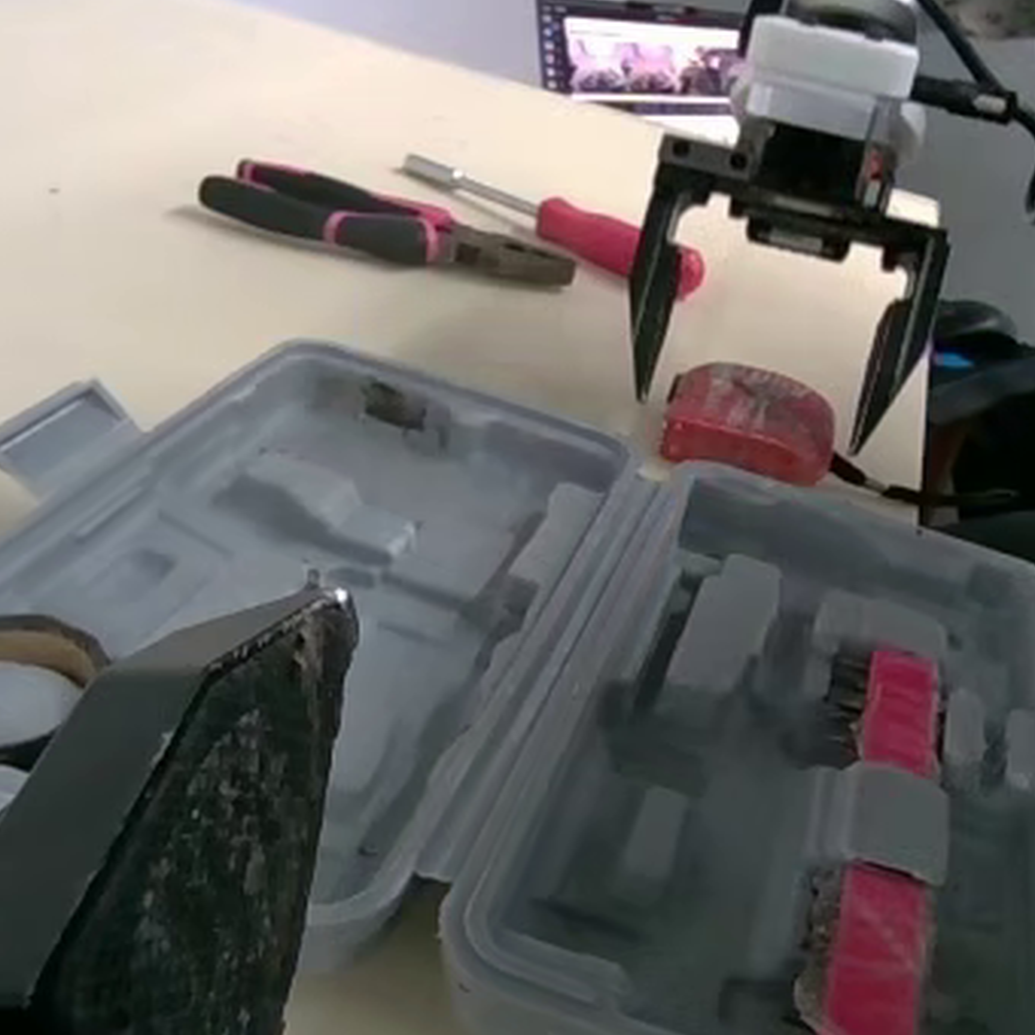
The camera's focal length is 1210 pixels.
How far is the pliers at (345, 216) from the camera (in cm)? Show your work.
True size ≈ 15.0 cm
Endpoints: (201, 180), (574, 273)
Apparent size = √((574 − 201)² + (273 − 180)²) = 384 px
Distance from the camera = focal length × true size / apparent size = 1210 × 15.0 / 384 = 47.3 cm
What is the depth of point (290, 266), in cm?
44.8
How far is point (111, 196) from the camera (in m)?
0.464
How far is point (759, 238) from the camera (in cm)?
39.8
